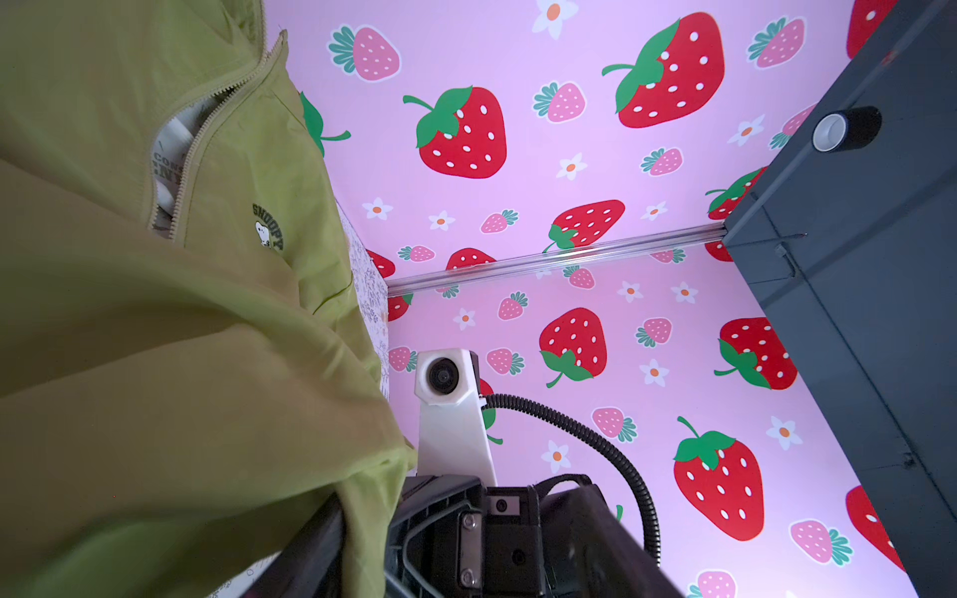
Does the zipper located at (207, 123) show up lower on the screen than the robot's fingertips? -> no
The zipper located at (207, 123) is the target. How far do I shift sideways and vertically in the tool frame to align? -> left 221mm; up 96mm
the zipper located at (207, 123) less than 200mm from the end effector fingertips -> no
